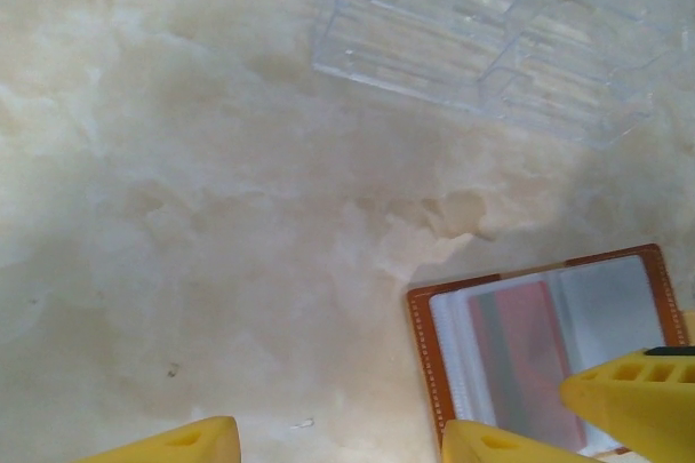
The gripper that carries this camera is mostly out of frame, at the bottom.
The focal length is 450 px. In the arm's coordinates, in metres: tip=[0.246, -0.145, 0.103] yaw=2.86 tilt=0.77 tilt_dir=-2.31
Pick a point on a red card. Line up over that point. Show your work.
Red card: pixel (534, 348)
Spot straight below the gripper: (246, 410)
Offset right in the picture ≈ 0.138 m
Offset up in the picture ≈ 0.028 m
Picture right, in the arm's axes = (cos(yaw), sin(yaw)) = (cos(2.86), sin(2.86)) = (-0.961, 0.278)
Picture up, in the arm's axes = (-sin(yaw), cos(yaw)) = (-0.278, -0.961)
Move = offset right * picture right + offset up * picture up = 0.138 * (-0.961, 0.278) + 0.028 * (-0.278, -0.961) = (-0.140, 0.011) m
New position = tip + move = (0.246, -0.145) + (-0.140, 0.011) = (0.106, -0.134) m
Length of the move = sqrt((-0.140)^2 + 0.011^2) = 0.140 m
Already lined up (within 0.02 m)? 0.140 >= 0.02, so no
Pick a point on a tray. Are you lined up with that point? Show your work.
Tray: pixel (494, 56)
Spot straight below the gripper: (246, 410)
Offset right in the picture ≈ 0.134 m
Offset up in the picture ≈ 0.199 m
Picture right, in the arm's axes = (cos(yaw), sin(yaw)) = (cos(2.86), sin(2.86)) = (-0.961, 0.278)
Picture up, in the arm's axes = (-sin(yaw), cos(yaw)) = (-0.278, -0.961)
Move = offset right * picture right + offset up * picture up = 0.134 * (-0.961, 0.278) + 0.199 * (-0.278, -0.961) = (-0.184, -0.154) m
New position = tip + move = (0.246, -0.145) + (-0.184, -0.154) = (0.062, -0.299) m
Length of the move = sqrt((-0.184)^2 + (-0.154)^2) = 0.240 m
Lined up (within 0.02 m)? 0.240 >= 0.02, so no
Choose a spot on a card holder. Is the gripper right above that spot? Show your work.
Card holder: pixel (431, 342)
Spot straight below the gripper: (246, 410)
Offset right in the picture ≈ 0.082 m
Offset up in the picture ≈ 0.029 m
Picture right, in the arm's axes = (cos(yaw), sin(yaw)) = (cos(2.86), sin(2.86)) = (-0.961, 0.278)
Picture up, in the arm's axes = (-sin(yaw), cos(yaw)) = (-0.278, -0.961)
Move = offset right * picture right + offset up * picture up = 0.082 * (-0.961, 0.278) + 0.029 * (-0.278, -0.961) = (-0.087, -0.005) m
New position = tip + move = (0.246, -0.145) + (-0.087, -0.005) = (0.159, -0.150) m
Length of the move = sqrt((-0.087)^2 + (-0.005)^2) = 0.087 m
Lined up (within 0.02 m)? 0.087 >= 0.02, so no
